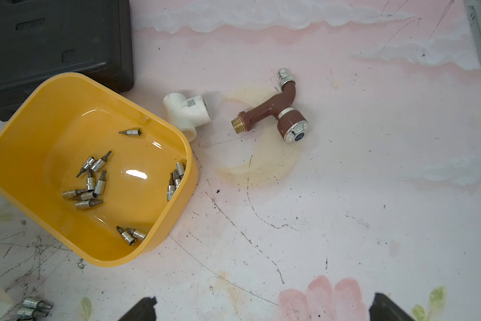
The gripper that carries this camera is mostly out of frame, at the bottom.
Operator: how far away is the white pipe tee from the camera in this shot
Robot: 31.2 centimeters
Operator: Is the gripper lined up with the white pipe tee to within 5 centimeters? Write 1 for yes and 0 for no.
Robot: 0
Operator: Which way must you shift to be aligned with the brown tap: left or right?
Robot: Right
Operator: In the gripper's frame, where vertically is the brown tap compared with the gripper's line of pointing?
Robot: 2.2 centimeters up
